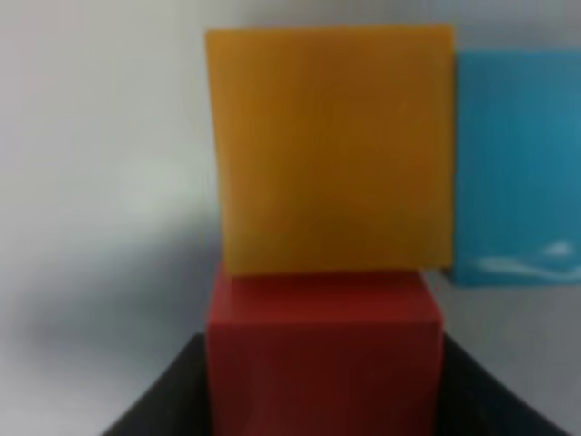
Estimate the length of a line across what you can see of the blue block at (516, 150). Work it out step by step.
True size: about 4.2 cm
Endpoints: (516, 51), (516, 286)
Apparent size = 286 - 51 = 235 px
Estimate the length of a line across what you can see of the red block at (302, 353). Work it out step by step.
True size: about 4.2 cm
Endpoints: (206, 353), (441, 353)
Apparent size = 441 - 206 = 235 px
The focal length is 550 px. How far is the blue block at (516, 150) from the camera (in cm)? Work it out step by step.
Distance = focal length * true size / apparent size = 550 * 4.2 / 235 = 9.8 cm
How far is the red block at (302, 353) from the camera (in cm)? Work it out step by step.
Distance = focal length * true size / apparent size = 550 * 4.2 / 235 = 9.8 cm
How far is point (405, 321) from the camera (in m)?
0.097
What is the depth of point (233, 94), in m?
0.093
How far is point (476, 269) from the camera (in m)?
0.100
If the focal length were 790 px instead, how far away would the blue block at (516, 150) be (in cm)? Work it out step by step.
Distance = focal length * true size / apparent size = 790 * 4.2 / 235 = 14.1 cm
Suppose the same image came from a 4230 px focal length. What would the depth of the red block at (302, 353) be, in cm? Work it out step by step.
Distance = focal length * true size / apparent size = 4230 * 4.2 / 235 = 75.6 cm
